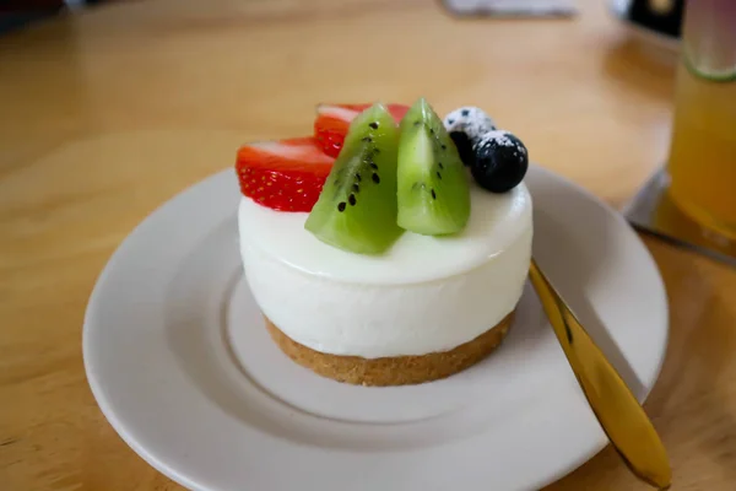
is the biscuit crust base at (394, 362) more distant from the lens than point (632, 174)
no
Report the depth value at the white cream topping at (390, 280). Answer in cm.
28.0 centimetres
Camera distance of the kiwi slice at (361, 188)? Answer in cm.
28.5 centimetres
how far the kiwi slice at (361, 188) from the blueberry at (499, 161)
Answer in cm.
3.9 centimetres
